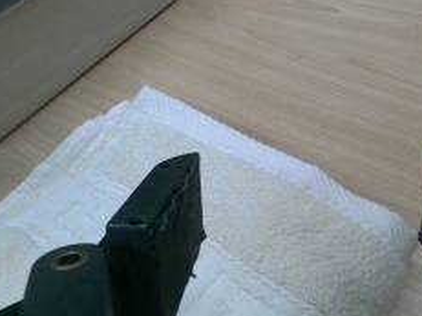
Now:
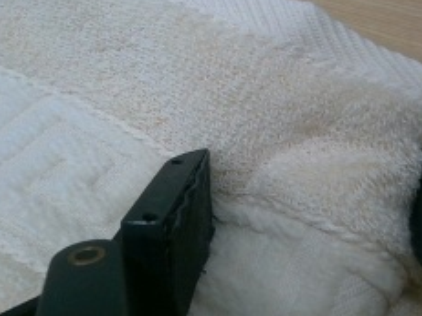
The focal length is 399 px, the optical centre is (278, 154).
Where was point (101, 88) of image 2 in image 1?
hidden
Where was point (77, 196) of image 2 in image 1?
hidden
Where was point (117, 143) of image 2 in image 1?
hidden
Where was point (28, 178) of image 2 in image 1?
hidden
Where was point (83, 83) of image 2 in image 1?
hidden
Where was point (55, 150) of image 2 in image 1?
hidden
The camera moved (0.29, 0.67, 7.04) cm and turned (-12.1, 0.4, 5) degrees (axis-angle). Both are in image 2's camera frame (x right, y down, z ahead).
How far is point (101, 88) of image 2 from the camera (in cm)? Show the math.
In image 1: hidden, so can't triangulate
Depth ≈ 10.7 cm
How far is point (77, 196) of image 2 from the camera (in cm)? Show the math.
In image 1: hidden, so can't triangulate
Depth ≈ 9.5 cm
